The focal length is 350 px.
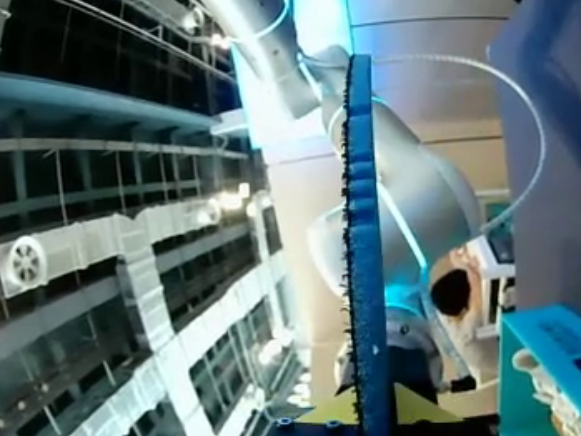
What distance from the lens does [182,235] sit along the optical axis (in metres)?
6.445

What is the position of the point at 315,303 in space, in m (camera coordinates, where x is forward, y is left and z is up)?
(2.669, -0.182, -0.660)

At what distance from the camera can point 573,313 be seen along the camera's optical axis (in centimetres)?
46.6

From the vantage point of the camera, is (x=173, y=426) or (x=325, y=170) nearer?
(x=325, y=170)

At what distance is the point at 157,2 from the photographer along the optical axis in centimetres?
517.0

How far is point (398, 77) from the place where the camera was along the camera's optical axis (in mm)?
1945

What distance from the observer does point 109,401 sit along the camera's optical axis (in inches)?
148.04

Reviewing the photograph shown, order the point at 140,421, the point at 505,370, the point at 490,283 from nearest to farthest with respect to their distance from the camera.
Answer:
the point at 505,370 < the point at 490,283 < the point at 140,421

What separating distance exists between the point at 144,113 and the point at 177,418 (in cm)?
493.6

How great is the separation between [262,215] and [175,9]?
471.8 centimetres

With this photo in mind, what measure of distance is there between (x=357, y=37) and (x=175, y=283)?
5.392 meters

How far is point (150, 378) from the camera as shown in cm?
455.7

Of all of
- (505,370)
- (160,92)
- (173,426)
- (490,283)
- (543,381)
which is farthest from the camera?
(160,92)

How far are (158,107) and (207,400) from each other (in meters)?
5.294

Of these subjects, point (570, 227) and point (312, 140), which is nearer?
point (570, 227)

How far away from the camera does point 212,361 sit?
20.637 feet

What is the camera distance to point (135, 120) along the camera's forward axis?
569.5 cm

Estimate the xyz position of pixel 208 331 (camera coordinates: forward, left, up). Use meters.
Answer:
(5.897, 1.510, -1.939)

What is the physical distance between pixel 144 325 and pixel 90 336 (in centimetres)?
90.6

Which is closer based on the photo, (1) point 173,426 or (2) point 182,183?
(1) point 173,426

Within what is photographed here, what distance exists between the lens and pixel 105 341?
4.671 m

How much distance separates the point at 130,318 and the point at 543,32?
5.859 meters

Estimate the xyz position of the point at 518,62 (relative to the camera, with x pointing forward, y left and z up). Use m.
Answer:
(0.612, -0.480, 0.370)
